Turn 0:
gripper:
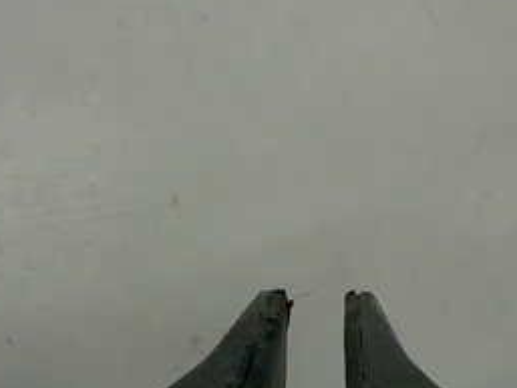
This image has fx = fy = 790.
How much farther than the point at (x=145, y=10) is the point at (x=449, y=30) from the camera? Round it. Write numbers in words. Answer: ten centimetres
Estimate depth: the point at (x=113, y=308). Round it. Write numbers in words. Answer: thirty-five centimetres
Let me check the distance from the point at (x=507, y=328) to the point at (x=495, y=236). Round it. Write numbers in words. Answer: six centimetres
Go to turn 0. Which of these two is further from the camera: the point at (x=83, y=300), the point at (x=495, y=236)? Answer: the point at (x=495, y=236)
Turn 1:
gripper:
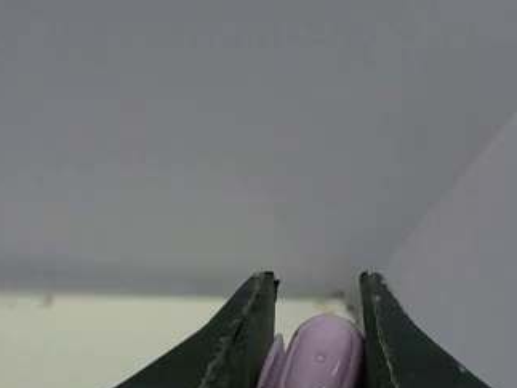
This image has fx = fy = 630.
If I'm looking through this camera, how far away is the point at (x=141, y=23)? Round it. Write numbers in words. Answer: fifty-three centimetres
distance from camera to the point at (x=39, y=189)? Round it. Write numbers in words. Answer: sixty-two centimetres
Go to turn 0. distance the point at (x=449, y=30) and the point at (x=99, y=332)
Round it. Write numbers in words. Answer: twenty-eight centimetres
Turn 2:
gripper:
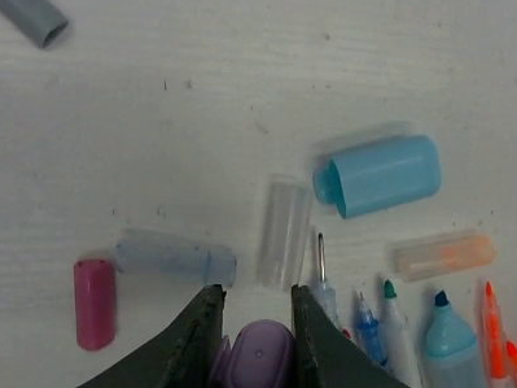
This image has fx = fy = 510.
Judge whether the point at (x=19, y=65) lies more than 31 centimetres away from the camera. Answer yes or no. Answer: no
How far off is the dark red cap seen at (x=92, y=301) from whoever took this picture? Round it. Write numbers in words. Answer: eighteen centimetres
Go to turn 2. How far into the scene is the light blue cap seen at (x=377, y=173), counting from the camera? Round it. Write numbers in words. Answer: eighteen centimetres
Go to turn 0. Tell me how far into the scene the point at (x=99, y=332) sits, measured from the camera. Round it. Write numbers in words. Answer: thirty-five centimetres
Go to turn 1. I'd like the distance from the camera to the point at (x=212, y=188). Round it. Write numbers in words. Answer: seventy-one centimetres
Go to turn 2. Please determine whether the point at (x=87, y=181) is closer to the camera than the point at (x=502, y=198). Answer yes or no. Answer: yes
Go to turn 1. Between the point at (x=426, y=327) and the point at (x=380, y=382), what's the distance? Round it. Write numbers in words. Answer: eighty-seven centimetres
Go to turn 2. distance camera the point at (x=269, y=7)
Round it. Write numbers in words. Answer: eighteen centimetres
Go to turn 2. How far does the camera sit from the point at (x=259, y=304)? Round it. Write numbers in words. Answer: twenty centimetres
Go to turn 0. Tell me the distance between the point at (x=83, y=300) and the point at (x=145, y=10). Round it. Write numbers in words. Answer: fourteen centimetres
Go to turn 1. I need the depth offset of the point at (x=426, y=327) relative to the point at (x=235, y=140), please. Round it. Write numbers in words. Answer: twenty-four centimetres
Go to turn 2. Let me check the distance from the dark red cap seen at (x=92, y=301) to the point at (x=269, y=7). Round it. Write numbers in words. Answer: twelve centimetres
